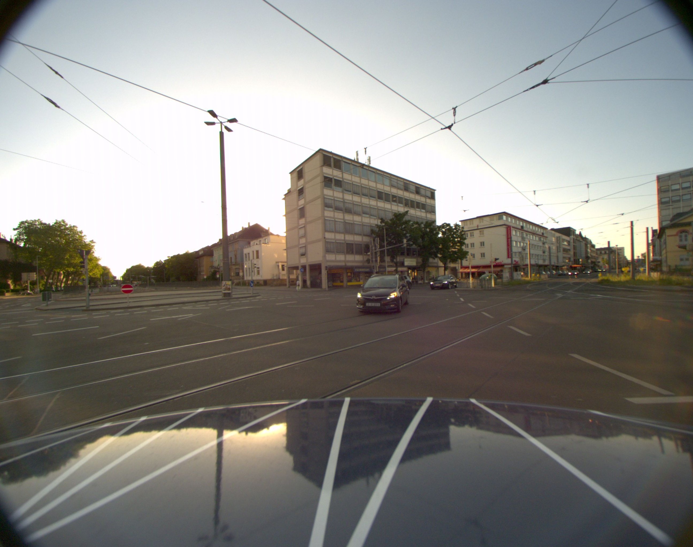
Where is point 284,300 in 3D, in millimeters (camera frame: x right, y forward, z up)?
(-4445, 17185, -1740)

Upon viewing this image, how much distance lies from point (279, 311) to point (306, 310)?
131cm

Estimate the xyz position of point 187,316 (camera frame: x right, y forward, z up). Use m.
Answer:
(-7.57, 11.49, -1.90)

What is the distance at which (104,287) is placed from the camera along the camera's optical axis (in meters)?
32.0

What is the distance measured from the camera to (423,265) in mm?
40582

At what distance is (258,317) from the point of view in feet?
34.8

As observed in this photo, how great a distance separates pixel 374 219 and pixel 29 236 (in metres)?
84.2

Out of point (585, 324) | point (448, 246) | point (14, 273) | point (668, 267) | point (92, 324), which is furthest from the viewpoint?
point (14, 273)

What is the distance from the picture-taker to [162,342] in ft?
22.8

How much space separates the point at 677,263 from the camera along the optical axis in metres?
43.5

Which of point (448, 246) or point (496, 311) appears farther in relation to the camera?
point (448, 246)

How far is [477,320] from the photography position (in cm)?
835

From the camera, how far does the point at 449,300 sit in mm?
15005

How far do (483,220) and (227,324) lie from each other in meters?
66.9

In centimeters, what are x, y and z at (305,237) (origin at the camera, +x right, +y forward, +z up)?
(-662, 3801, 599)

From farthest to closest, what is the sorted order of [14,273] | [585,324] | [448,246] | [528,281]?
[14,273] > [448,246] > [528,281] > [585,324]

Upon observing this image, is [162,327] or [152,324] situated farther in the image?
[152,324]

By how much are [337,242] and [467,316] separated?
90.4 feet

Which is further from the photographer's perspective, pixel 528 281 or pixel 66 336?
pixel 528 281

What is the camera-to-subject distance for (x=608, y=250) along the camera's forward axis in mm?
43361

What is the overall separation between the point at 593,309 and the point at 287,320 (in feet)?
39.8

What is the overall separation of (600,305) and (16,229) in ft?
346

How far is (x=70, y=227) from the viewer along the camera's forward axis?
67187mm
